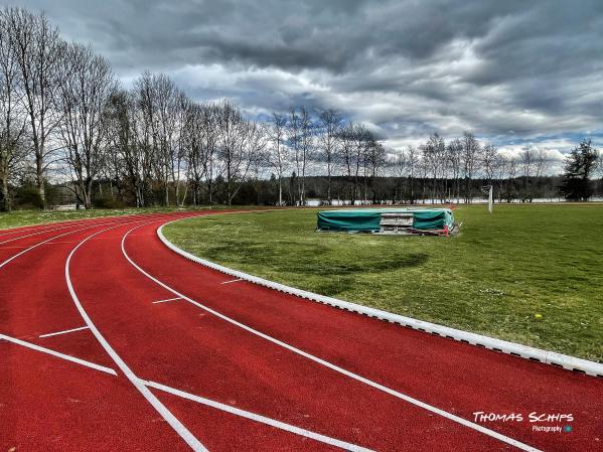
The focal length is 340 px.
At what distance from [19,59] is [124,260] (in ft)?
114

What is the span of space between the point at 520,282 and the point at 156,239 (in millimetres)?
18233

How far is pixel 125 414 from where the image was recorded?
14.4 feet

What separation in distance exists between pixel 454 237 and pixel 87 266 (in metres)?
18.4

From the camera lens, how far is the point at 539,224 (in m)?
25.2

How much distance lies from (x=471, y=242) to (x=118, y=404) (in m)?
17.5

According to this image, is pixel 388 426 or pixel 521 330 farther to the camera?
pixel 521 330

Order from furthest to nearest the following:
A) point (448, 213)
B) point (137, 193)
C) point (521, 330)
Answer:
point (137, 193), point (448, 213), point (521, 330)

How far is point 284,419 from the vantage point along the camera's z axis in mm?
4206

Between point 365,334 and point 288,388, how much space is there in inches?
90.2

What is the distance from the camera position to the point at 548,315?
7.23 meters

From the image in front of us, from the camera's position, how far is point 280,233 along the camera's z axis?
2289 cm

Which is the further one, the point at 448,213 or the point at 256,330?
the point at 448,213

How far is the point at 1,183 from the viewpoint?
3726 cm

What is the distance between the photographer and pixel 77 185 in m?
47.7

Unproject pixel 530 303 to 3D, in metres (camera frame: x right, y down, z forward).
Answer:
(5.34, 1.81, 8.01)

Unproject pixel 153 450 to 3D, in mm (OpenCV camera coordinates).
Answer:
(-1620, 2459, 3747)

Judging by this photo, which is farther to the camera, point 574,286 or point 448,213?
point 448,213

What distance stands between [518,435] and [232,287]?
7.80 m

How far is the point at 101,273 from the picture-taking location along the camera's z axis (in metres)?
12.1

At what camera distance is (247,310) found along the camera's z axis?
8.22m

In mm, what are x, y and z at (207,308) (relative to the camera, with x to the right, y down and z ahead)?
(-2298, 2028, 8402)

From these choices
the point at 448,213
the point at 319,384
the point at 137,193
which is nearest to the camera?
the point at 319,384
